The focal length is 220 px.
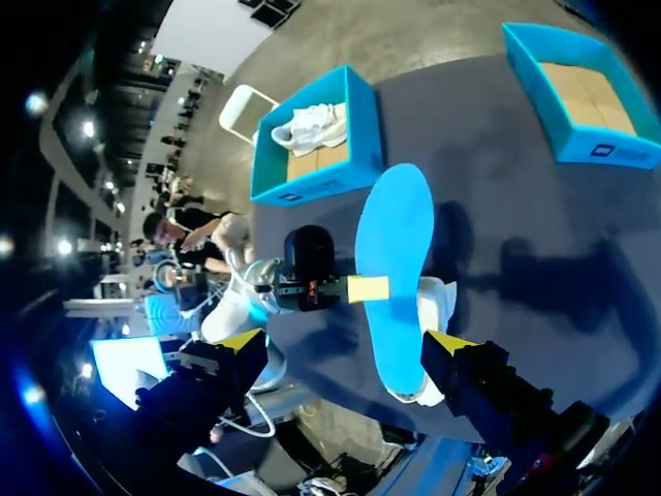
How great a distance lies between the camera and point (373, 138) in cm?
45.6

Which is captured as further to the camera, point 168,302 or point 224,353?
point 168,302

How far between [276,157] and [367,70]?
155.9 cm

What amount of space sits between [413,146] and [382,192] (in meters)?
0.297

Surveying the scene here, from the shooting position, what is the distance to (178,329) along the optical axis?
2.252 m

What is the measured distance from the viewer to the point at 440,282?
35.7 cm

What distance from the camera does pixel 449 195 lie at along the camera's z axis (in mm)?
399

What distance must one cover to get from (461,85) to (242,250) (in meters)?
1.408

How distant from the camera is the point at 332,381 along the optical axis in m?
0.588

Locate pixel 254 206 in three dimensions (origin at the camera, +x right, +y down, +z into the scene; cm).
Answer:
(-37.9, -20.2, 84.5)

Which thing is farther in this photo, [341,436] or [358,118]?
[341,436]

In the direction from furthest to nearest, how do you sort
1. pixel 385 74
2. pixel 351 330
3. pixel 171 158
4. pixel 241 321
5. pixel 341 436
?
pixel 171 158 > pixel 341 436 > pixel 385 74 > pixel 351 330 > pixel 241 321

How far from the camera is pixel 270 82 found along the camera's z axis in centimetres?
237.8

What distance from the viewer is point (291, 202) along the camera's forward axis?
2.087 ft

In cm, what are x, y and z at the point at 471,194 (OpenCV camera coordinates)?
(25.2, -11.8, 37.0)

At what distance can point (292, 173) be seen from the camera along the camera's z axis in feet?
2.255

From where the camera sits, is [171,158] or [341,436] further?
[171,158]

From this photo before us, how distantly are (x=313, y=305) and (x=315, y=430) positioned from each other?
2344 millimetres

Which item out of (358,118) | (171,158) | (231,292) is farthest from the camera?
(171,158)

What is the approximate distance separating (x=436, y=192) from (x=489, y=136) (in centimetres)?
18.1

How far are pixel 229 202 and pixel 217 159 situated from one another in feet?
4.254

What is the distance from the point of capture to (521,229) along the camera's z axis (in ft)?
1.016

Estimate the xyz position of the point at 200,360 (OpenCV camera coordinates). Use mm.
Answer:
(-54, 40, 61)
